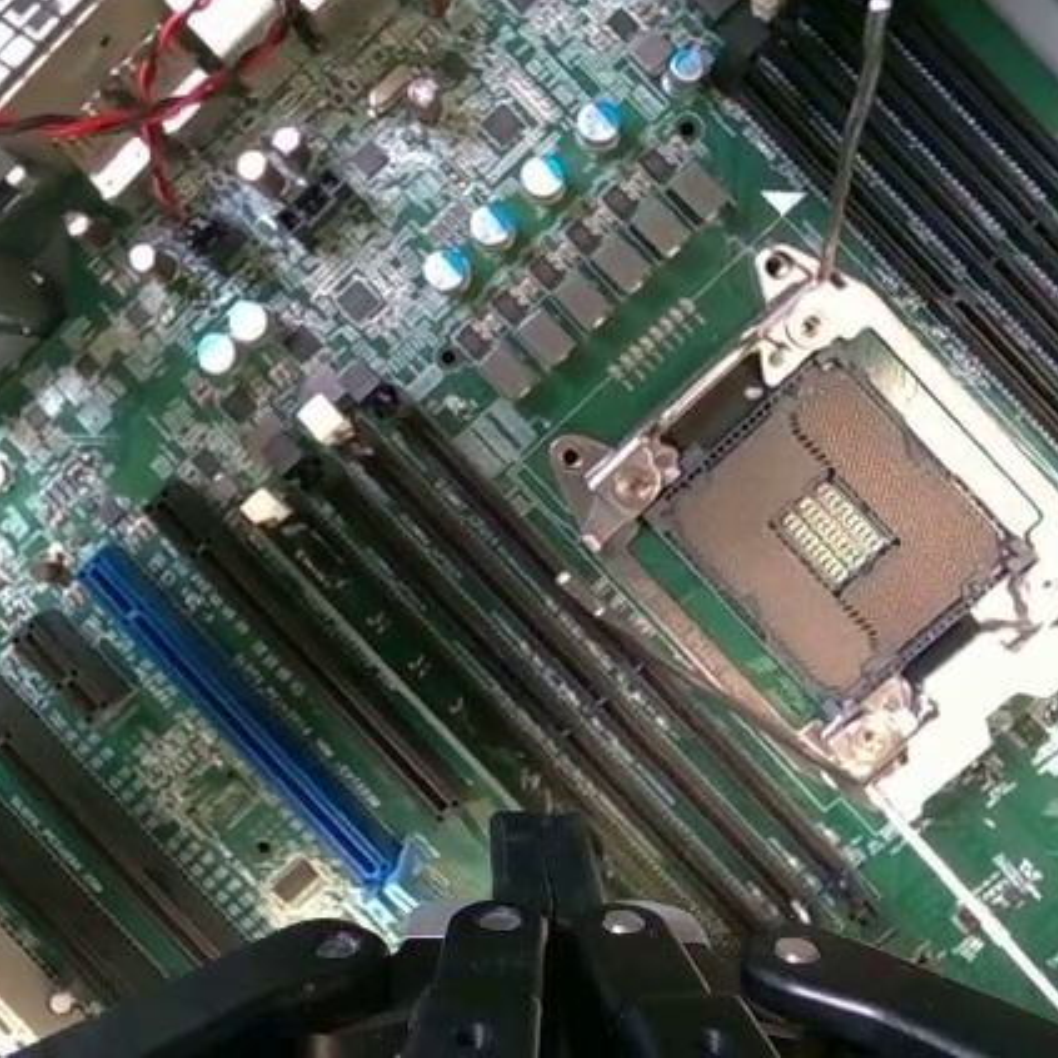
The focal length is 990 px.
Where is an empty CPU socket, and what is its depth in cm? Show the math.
Pixel: (824, 518)
Edge pixels: (698, 371), (996, 712)
Apparent size = sqrt((996 - 698)^2 + (712 - 371)^2) = 453 px
Actual size ≈ 8.8 cm
Depth = focal length * actual size / apparent size = 990 * 8.8 / 453 = 19.2 cm
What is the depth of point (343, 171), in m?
0.205
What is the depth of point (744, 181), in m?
0.198
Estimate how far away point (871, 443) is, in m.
0.198
